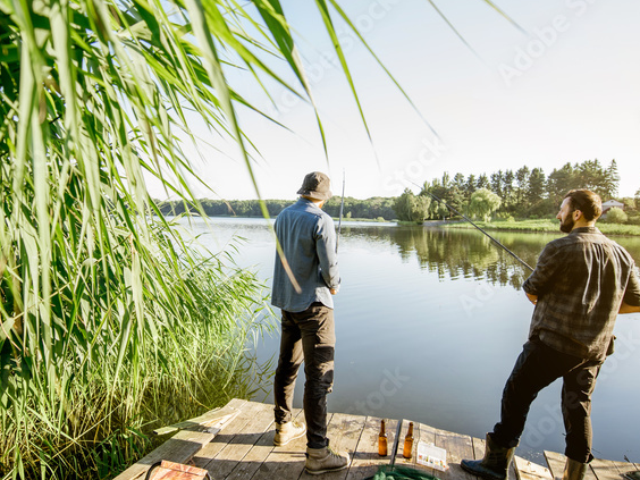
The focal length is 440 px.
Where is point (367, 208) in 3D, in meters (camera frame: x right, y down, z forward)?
(3.56, -2.72, 39.06)

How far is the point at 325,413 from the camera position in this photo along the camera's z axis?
2707mm

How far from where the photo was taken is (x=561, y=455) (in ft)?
11.0

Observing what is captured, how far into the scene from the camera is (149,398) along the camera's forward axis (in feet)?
12.7

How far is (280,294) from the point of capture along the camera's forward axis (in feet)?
9.17

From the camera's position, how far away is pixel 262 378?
18.2 ft

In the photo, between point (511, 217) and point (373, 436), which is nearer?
point (373, 436)

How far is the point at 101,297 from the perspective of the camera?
1.68 metres

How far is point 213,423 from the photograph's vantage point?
309 centimetres

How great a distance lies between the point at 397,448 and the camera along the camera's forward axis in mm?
3088

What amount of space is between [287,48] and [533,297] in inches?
107

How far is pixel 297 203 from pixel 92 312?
4.94ft

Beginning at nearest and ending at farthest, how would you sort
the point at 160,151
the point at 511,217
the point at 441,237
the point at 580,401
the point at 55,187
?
1. the point at 160,151
2. the point at 55,187
3. the point at 580,401
4. the point at 441,237
5. the point at 511,217

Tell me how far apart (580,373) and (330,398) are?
3548 mm

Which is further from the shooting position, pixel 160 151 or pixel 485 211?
pixel 485 211

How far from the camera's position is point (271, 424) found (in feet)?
10.5

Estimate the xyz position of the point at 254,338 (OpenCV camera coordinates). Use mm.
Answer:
(-904, 1285, 5708)

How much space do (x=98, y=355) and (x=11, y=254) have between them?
3.50 feet

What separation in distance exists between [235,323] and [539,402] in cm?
434

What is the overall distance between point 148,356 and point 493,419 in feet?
15.7

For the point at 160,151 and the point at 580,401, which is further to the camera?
the point at 580,401

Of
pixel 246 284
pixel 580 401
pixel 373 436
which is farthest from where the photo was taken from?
pixel 246 284

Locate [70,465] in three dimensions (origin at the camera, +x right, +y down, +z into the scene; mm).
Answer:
(-1713, 1542, 2799)
